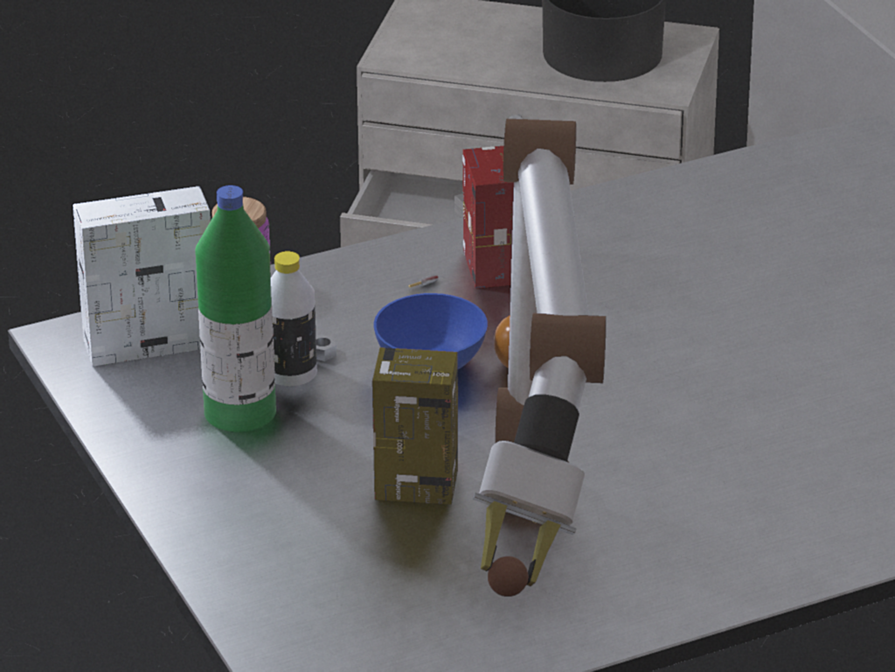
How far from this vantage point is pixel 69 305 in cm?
567.5

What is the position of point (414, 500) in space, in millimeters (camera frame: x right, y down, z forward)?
(-38, 192, 3931)

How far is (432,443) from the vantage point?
388.3 cm

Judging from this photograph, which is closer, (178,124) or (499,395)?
(499,395)

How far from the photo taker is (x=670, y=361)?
4178 millimetres

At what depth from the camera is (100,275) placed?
4.106 m

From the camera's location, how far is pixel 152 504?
3.933m

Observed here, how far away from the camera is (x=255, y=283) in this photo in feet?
12.960

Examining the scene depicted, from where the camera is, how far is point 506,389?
388.4 centimetres

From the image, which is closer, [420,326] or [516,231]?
[516,231]

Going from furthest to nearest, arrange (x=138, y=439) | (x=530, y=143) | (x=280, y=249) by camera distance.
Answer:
(x=280, y=249) > (x=138, y=439) > (x=530, y=143)

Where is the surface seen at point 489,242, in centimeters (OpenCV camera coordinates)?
(5.3, -11.9, 428.5)

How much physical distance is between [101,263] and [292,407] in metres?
0.291

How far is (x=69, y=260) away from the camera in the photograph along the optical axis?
5.796m

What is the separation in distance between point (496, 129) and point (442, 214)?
8.61 inches

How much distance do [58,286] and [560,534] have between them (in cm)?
203.3

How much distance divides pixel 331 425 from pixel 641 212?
635 millimetres
